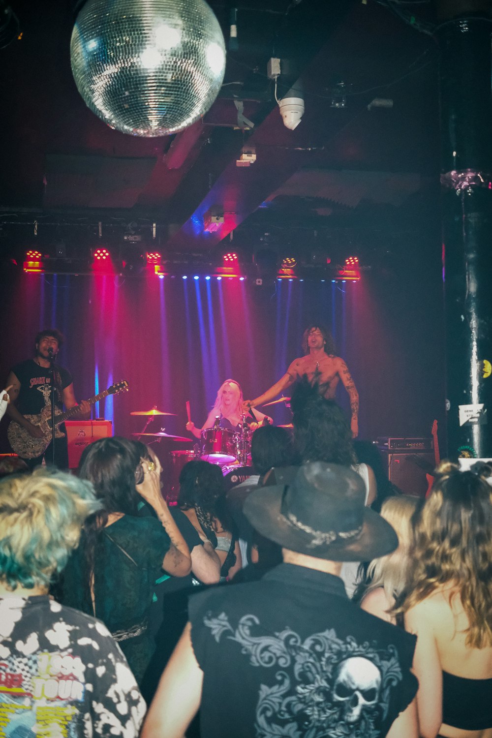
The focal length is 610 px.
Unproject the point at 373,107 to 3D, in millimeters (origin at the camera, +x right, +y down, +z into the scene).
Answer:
(1271, -2608, 6086)

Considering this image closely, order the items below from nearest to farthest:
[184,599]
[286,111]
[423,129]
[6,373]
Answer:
[184,599]
[286,111]
[423,129]
[6,373]

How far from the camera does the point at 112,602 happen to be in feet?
7.16

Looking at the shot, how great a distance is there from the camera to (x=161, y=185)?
27.2 ft

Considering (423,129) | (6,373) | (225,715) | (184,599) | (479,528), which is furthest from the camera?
(6,373)

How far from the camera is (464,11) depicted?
120 inches

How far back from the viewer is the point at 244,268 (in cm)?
1016

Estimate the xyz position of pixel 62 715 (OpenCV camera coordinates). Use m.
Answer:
(-0.45, 0.85, 1.49)

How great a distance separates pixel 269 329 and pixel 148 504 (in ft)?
28.5

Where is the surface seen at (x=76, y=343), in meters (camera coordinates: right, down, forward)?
(-2.90, -0.43, 10.41)

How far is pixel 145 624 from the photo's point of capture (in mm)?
2311

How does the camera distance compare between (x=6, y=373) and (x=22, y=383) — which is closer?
(x=22, y=383)

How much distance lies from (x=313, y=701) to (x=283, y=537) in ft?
1.17

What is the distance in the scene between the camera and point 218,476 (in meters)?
3.18

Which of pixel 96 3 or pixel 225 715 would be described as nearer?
pixel 225 715

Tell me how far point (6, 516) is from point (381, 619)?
0.97 m

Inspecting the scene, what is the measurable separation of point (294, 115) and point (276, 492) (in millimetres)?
3449

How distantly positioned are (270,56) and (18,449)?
5.26 meters

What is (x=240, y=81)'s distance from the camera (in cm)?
436

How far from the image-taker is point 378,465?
3914 mm

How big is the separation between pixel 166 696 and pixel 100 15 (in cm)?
207

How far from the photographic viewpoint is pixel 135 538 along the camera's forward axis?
87.7 inches

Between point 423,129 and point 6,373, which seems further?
point 6,373
